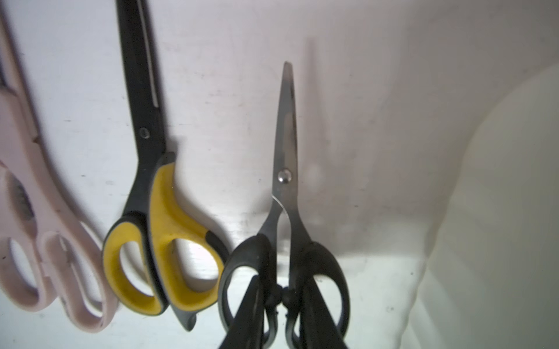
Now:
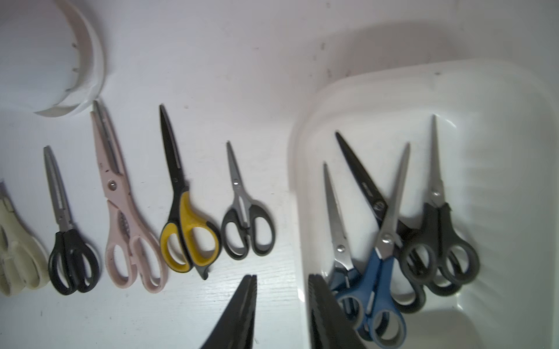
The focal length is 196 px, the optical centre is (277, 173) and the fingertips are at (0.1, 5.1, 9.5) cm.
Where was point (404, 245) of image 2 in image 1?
out of view
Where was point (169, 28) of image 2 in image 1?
out of view
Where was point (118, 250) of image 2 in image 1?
[17, 247]
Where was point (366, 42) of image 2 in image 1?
out of view
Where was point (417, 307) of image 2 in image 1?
out of view
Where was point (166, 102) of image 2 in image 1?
out of view
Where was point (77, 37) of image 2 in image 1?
out of view
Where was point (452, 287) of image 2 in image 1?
out of view
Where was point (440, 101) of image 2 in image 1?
out of view
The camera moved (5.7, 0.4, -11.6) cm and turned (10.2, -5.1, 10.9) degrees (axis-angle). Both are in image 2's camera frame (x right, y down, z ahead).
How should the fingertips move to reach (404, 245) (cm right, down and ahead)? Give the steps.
In image 1: out of view, so can't triangulate
Depth by eye ~ 17.7 cm
Right of the camera ~ 11.5 cm
Down from the camera ~ 6.0 cm
From the fingertips = (right, down, depth) - fingertips = (11.5, 6.0, 17.7) - (0.1, 5.1, 9.5) = (11.4, 0.9, 8.2) cm
If I closed now, would that point be between the fingertips? no
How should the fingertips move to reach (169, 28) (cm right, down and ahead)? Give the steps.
In image 1: out of view, so can't triangulate
Depth by eye ~ 20.4 cm
Right of the camera ~ -11.4 cm
Down from the camera ~ -14.1 cm
From the fingertips = (right, down, depth) - fingertips = (-11.4, -14.1, 20.4) - (0.1, 5.1, 9.5) = (-11.5, -19.2, 10.9) cm
If I closed now, would that point be between the fingertips? no
